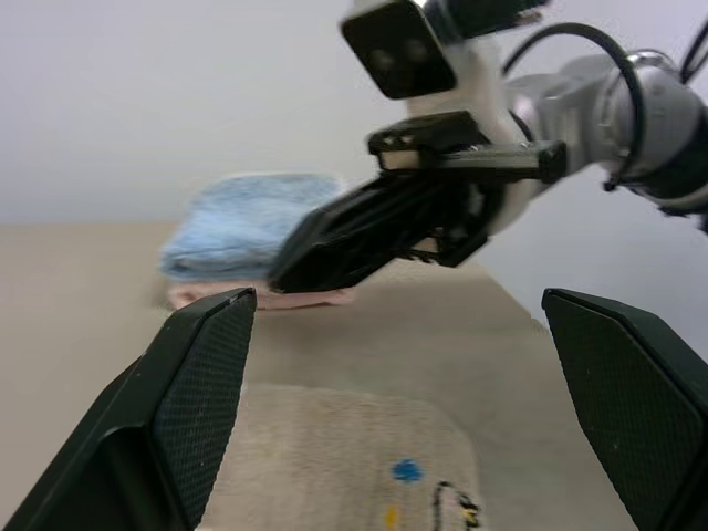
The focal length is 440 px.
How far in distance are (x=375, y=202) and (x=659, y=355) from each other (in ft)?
0.366

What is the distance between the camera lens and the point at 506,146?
0.523 ft

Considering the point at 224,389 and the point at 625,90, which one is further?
the point at 625,90

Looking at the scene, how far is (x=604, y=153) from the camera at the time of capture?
0.239 m

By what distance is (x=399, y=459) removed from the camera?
20.9 centimetres

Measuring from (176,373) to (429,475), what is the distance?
171mm

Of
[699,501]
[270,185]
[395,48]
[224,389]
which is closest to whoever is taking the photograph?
[699,501]

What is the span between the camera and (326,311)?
354 millimetres

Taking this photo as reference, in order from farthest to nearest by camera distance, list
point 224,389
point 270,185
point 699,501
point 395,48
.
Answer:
point 270,185 → point 395,48 → point 224,389 → point 699,501

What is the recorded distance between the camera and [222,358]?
0.267 ft

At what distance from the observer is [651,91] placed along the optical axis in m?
0.223

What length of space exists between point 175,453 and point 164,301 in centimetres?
33.7

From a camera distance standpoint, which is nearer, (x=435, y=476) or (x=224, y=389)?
(x=224, y=389)

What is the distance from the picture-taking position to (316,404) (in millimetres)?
245

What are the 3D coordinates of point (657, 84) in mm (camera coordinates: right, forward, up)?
(158, 223, 95)

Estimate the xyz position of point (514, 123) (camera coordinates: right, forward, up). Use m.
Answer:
(0.068, 0.183, 0.061)

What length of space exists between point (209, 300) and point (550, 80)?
216 mm

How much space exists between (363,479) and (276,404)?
0.229ft

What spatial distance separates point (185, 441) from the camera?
6.5cm

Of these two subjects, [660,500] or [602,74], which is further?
[602,74]

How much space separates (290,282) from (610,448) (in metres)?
0.099

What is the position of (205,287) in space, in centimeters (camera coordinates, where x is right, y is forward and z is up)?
(-12.5, 36.5, -1.7)

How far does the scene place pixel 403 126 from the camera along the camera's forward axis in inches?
7.26
